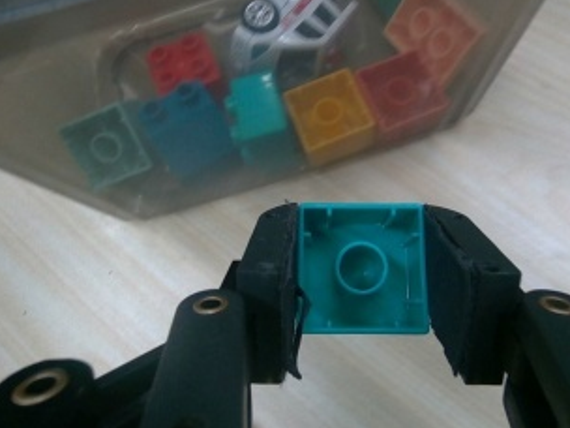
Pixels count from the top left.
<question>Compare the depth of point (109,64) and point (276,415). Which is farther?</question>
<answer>Point (276,415)</answer>
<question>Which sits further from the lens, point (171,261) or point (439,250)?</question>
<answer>Point (171,261)</answer>
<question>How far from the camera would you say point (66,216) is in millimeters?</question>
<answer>214 millimeters</answer>
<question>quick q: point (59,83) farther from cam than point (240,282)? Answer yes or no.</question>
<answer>Yes</answer>
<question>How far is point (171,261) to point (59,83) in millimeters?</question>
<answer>109 millimeters</answer>
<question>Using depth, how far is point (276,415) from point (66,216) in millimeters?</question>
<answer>141 millimeters</answer>
